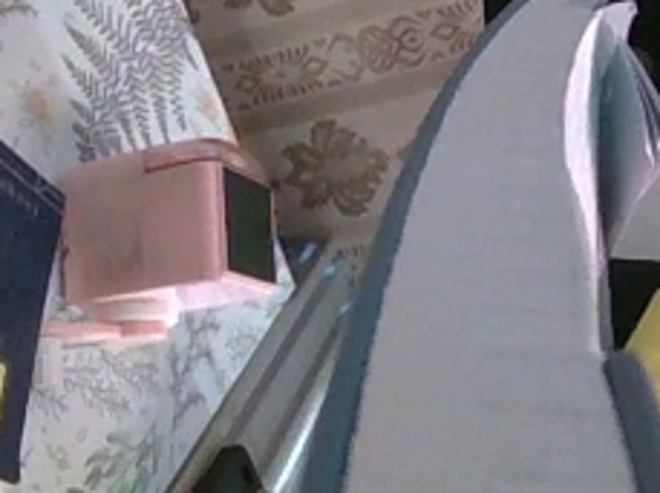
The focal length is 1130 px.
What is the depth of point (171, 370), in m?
0.538
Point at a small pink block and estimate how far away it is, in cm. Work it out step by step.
Location: (171, 237)
Endpoints: (60, 256), (273, 219)
Size in pixels = sqrt((273 - 60)^2 + (256 - 219)^2) = 216 px
Actual size ≈ 8.9 cm
Distance from the camera = focal length * actual size / size in pixels = 1130 * 8.9 / 216 = 46.6 cm
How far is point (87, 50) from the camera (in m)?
0.529
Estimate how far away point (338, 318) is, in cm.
74.1
